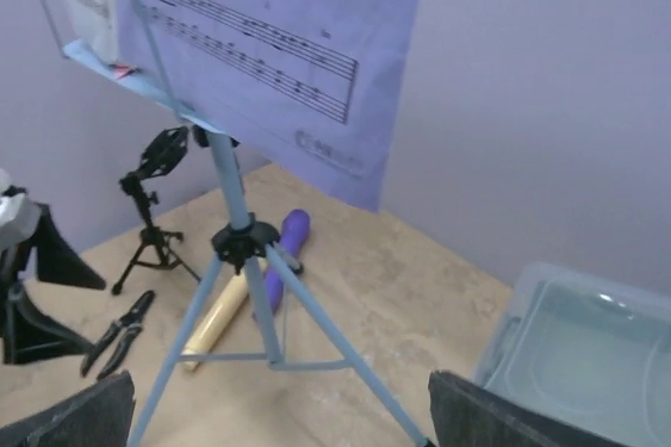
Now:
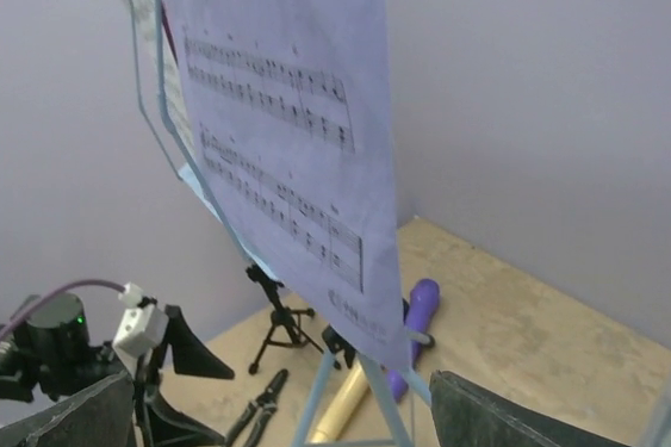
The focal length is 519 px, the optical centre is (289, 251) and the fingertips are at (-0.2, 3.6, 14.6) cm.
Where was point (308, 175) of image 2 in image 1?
[295, 1]
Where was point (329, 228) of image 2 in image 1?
[313, 58]
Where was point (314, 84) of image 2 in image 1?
out of view
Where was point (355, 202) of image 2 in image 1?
[359, 20]
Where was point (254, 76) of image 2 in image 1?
out of view
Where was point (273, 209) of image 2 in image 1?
[231, 51]
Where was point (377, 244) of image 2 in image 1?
[379, 64]
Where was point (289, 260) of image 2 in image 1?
[243, 107]
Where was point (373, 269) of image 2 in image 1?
[367, 94]
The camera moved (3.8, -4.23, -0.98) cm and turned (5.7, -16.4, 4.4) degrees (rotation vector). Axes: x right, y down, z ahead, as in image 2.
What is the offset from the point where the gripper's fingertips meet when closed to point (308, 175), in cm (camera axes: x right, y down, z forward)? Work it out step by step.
Same point in image 1: (295, 1)
Lens distortion: small
Without the rotation = (295, 1) rotated by (-5.7, 16.4, -4.4) degrees = (427, 48)
Shift in y = 48 − 175 = -127 px
Pixels from centre = 48 − 251 = -203 px
Depth = (focal length × move down − pixels from centre × move ahead) ÷ shift = (519 × (-4.23) − (-203) × (-0.98)) ÷ (-127) = (-2195.37 − 198.94) ÷ (-127) = -2394.31 ÷ (-127) = 18.9 cm
Right of the camera = (x − centre x) × depth ÷ focal length = (308 − 289) × 18.9 ÷ 519 = 0.7 cm
Down from the camera = (y − centre y) × depth ÷ focal length = (175 − 251) × 18.9 ÷ 519 = -2.8 cm
From the fingertips = (right, down, depth) − fingertips = (0.7, -2.8, 18.9) − (-0.2, 3.6, 14.6) = (0.9, -6.4, 4.3) cm
If I closed now, would that point be between the fingertips? no
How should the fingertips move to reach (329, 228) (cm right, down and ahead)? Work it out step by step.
Same point in image 1: (313, 58)
Lens distortion: small
Without the rotation = (313, 58) rotated by (-5.7, 16.4, -4.4) degrees = (451, 100)
Shift in y = 100 − 228 = -128 px
Pixels from centre = 100 − 251 = -151 px
Depth = (focal length × move down − pixels from centre × move ahead) ÷ shift = (519 × (-4.23) − (-151) × (-0.98)) ÷ (-128) = (-2195.37 − 147.98) ÷ (-128) = -2343.35 ÷ (-128) = 18.3 cm
Right of the camera = (x − centre x) × depth ÷ focal length = (329 − 289) × 18.3 ÷ 519 = 1.4 cm
Down from the camera = (y − centre y) × depth ÷ focal length = (228 − 251) × 18.3 ÷ 519 = -0.8 cm
From the fingertips = (right, down, depth) − fingertips = (1.4, -0.8, 18.3) − (-0.2, 3.6, 14.6) = (1.6, -4.4, 3.7) cm
If I closed now, would that point be between the fingertips? no
